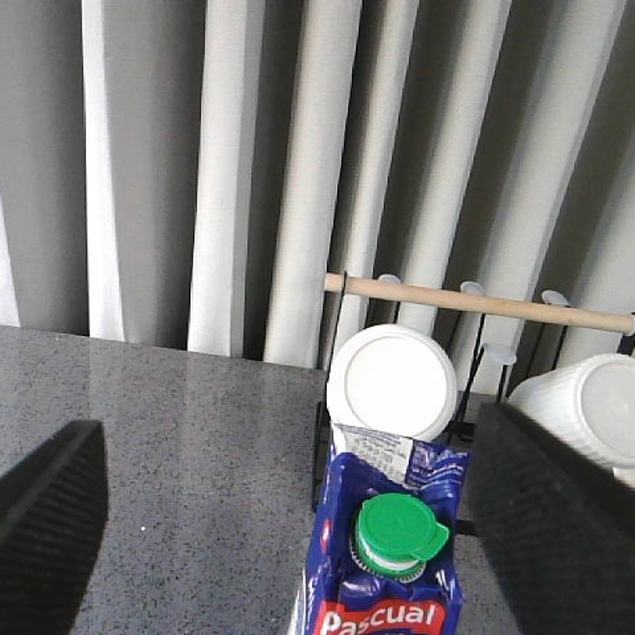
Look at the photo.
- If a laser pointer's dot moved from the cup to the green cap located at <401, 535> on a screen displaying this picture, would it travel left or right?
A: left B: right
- A
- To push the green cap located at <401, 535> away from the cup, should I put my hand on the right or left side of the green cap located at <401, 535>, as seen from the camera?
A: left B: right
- B
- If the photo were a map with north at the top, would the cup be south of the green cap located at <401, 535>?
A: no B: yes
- A
